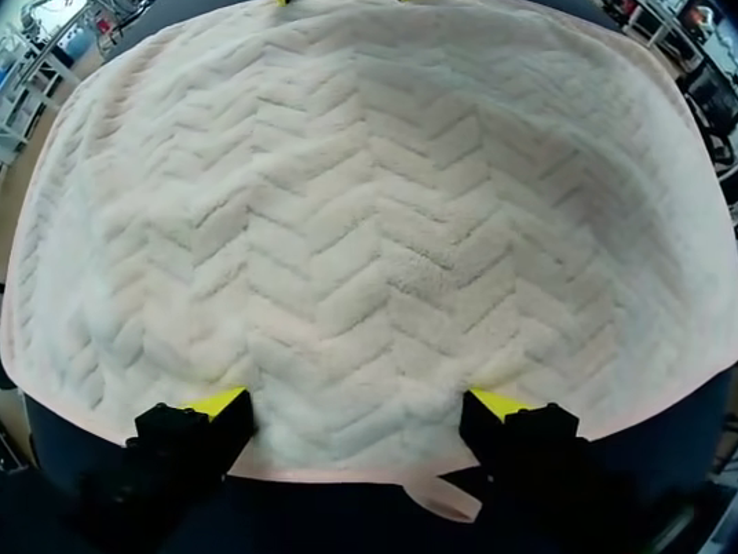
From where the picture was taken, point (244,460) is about 91 mm away.
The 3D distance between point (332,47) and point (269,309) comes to 147 mm.
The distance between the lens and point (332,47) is 128 mm.
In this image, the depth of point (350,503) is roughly 84 mm.
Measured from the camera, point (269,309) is 101 mm away.
